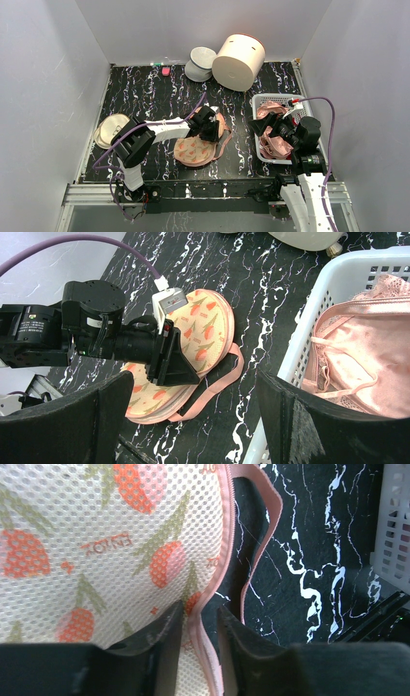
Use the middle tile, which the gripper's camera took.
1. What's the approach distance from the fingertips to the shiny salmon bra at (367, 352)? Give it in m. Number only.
0.06
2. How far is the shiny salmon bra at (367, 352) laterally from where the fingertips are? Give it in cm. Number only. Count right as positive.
19
